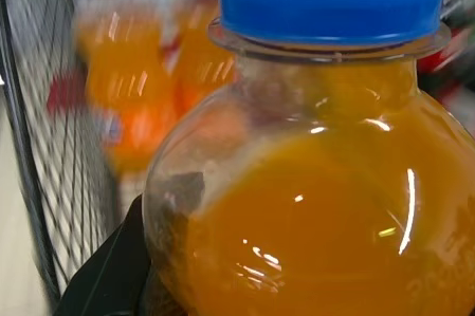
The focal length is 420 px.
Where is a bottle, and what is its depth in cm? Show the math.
Position in the image: (129, 89)
Endpoints: (88, 70), (161, 58)
Size in pixels = √((161 − 88)² + (70 − 58)²) = 74 px
True size ≈ 5.0 cm
Depth = focal length × true size / size in pixels = 420 × 5.0 / 74 = 28.4 cm
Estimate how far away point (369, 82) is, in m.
0.061
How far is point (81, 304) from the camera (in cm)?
6.2
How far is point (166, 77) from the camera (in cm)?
29.8
